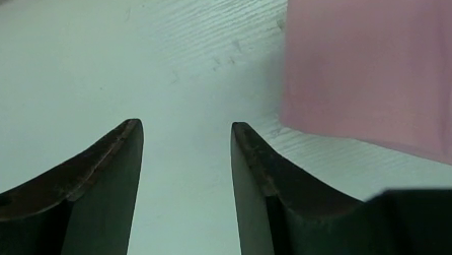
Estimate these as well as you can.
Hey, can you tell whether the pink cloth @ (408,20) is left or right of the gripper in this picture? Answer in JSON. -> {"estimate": "right"}
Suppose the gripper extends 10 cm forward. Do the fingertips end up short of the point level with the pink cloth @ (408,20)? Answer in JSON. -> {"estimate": false}
